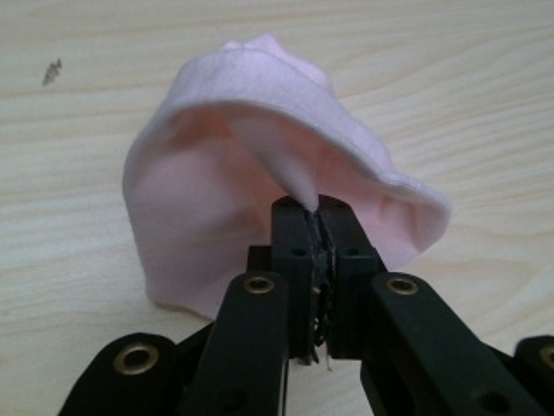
Let me know whether the spot at pixel <359, 316> is farther from the camera than 20 centimetres. Answer: No
Has the spot at pixel <534, 302> got more than 35 centimetres of space between it and the camera? Answer: No
hey which is further back, the spot at pixel <354, 236> or the spot at pixel <212, 274>
Use a full sentence. Answer: Comparing the spot at pixel <354, 236> with the spot at pixel <212, 274>, the object at greater depth is the spot at pixel <212, 274>.
Tell me the depth offset from the spot at pixel <224, 338> to the spot at pixel <141, 84>. A rough figure will do. Use a full sentence. Answer: The difference in camera distance, the spot at pixel <141, 84> minus the spot at pixel <224, 338>, is 12 centimetres.
how far away is the spot at pixel <125, 257> from the camera in this shot
A rough figure will do. Use a full sentence. Answer: The spot at pixel <125, 257> lies at roughly 14 centimetres from the camera.
Find the distance between the spot at pixel <224, 338> and the spot at pixel <141, 84>. A rough figure will do. Use a full sentence. Answer: The Euclidean distance from the spot at pixel <224, 338> to the spot at pixel <141, 84> measures 15 centimetres.
Between the spot at pixel <212, 274> and the spot at pixel <125, 257>, how far is it? A rough figure will do. Use a full sentence. Answer: The 3D distance between the spot at pixel <125, 257> and the spot at pixel <212, 274> comes to 4 centimetres.
